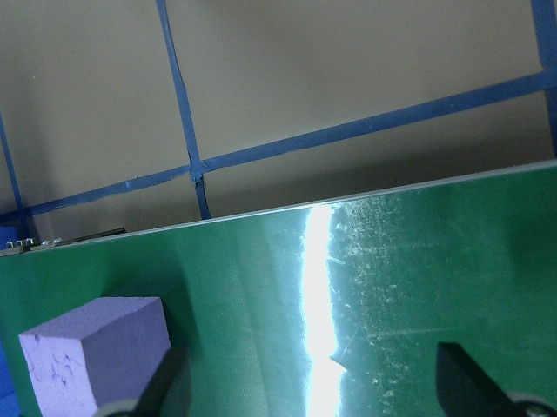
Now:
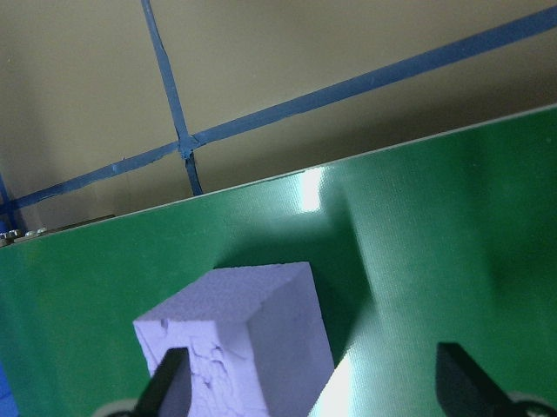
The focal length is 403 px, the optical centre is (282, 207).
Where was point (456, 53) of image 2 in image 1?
[445, 108]
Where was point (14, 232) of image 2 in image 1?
[30, 240]
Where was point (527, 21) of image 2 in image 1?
[507, 85]
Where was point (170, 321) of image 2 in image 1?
moved
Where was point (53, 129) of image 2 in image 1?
[71, 145]
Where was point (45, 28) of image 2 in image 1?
[71, 51]
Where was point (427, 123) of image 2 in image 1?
[417, 167]
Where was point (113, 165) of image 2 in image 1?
[127, 182]
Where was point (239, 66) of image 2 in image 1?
[251, 102]
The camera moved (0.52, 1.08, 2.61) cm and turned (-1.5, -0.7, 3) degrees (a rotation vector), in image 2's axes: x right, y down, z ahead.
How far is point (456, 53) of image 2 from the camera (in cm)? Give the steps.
Same point in image 1: (445, 108)
Lens distortion: small
Without the rotation = (445, 108) rotated by (1.5, 0.7, -3) degrees = (446, 88)
Shift in y = 88 - 53 = 35 px
Pixels from centre = 88 - 207 = -119 px
Depth = (focal length * move down - pixels from centre * move ahead) / shift = (403 * 1.08 - (-119) * 2.61) / 35 = (435.24 - (-310.59)) / 35 = 745.83 / 35 = 21.3 cm
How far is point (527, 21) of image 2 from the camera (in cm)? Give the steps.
Same point in image 1: (507, 85)
Lens distortion: small
Without the rotation = (507, 85) rotated by (1.5, 0.7, -3) degrees = (508, 61)
Shift in y = 61 - 21 = 40 px
Pixels from centre = 61 - 207 = -146 px
Depth = (focal length * move down - pixels from centre * move ahead) / shift = (403 * 1.08 - (-146) * 2.61) / 40 = (435.24 - (-381.06)) / 40 = 816.3 / 40 = 20.4 cm
